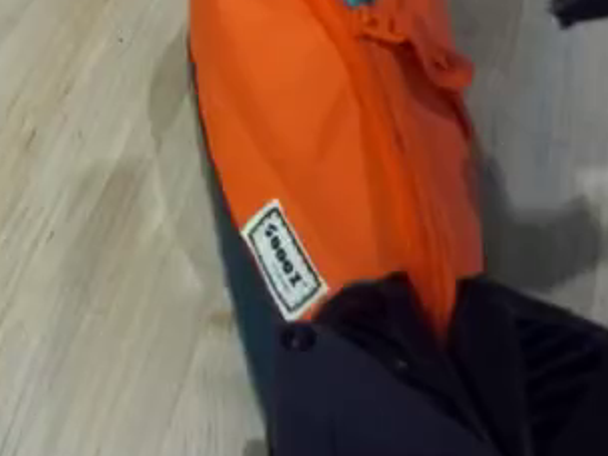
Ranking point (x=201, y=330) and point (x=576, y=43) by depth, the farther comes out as point (x=576, y=43).
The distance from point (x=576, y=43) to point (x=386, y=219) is 7.9 inches.
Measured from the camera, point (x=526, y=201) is 12.1 inches away.
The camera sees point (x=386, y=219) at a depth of 8.1 inches.
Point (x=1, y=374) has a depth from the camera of 10.0 inches.
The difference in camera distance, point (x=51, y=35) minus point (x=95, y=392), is 3.3 inches.
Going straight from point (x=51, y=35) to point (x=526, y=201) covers 8.9 inches.
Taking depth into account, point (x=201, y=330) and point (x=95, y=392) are 1.7 inches apart.
